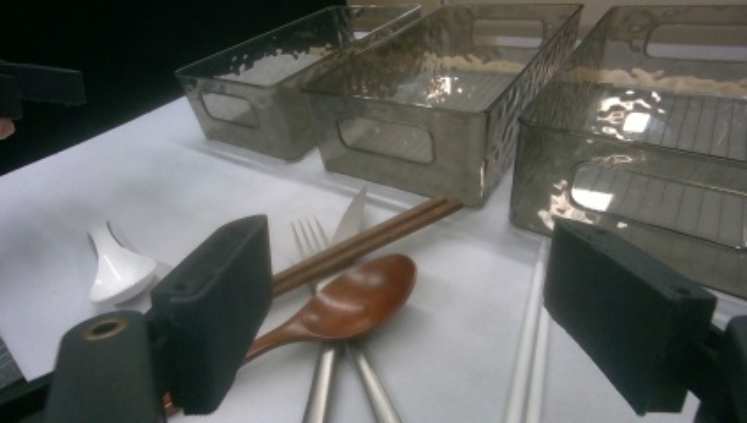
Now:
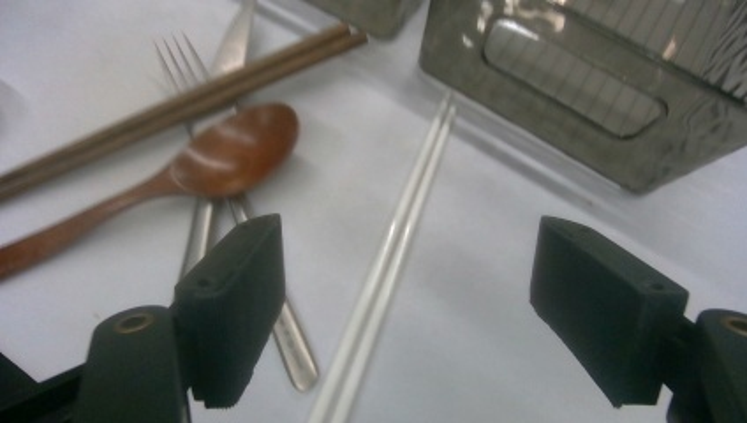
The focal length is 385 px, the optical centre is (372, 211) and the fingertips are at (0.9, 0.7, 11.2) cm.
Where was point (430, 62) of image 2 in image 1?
[521, 218]
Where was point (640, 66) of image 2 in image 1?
[734, 175]
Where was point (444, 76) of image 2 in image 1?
[537, 227]
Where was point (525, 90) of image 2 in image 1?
[622, 223]
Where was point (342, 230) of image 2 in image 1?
[466, 373]
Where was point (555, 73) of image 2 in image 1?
[648, 201]
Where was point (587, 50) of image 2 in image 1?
[674, 172]
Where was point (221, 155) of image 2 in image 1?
[348, 298]
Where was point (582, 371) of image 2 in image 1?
out of view
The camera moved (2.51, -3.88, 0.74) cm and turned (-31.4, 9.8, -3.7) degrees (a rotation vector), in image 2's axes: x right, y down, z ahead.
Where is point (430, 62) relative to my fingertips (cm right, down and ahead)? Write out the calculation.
In image 1: (521, 218)
Lens distortion: small
With the camera's turn undone = (521, 218) rotated by (31.4, -9.8, 3.7) degrees = (470, 1)
Parallax in y = 1 − 62 = -61 px
Pixels from centre = 1 − 211 = -210 px
Depth = (focal length × move down − pixels from centre × move ahead) ÷ parallax = (385 × (-3.88) − (-210) × 0.74) ÷ (-61) = (-1493.8 − (-155.4)) ÷ (-61) = -1338.4 ÷ (-61) = 21.9 cm
Right of the camera = (x − centre x) × depth ÷ focal length = (430 − 372) × 21.9 ÷ 385 = 3.3 cm
Down from the camera = (y − centre y) × depth ÷ focal length = (62 − 211) × 21.9 ÷ 385 = -8.5 cm
From the fingertips = (right, down, depth) − fingertips = (3.3, -8.5, 21.9) − (0.9, 0.7, 11.2) = (2.4, -9.2, 10.7) cm
Between the fingers? no
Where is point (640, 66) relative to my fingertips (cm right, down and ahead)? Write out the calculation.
In image 1: (734, 175)
Lens distortion: small
With the camera's turn undone = (734, 175) rotated by (31.4, -9.8, 3.7) degrees = (689, -25)
Parallax in y = -25 − 66 = -91 px
Pixels from centre = -25 − 211 = -236 px
Depth = (focal length × move down − pixels from centre × move ahead) ÷ parallax = (385 × (-3.88) − (-236) × 0.74) ÷ (-91) = (-1493.8 − (-174.64)) ÷ (-91) = -1319.16 ÷ (-91) = 14.5 cm
Right of the camera ≈ 10.2 cm
Down from the camera ≈ -5.6 cm
From the fingertips = (right, down, depth) − fingertips = (10.2, -5.6, 14.5) − (0.9, 0.7, 11.2) = (9.3, -6.3, 3.3) cm
Between the fingers? no
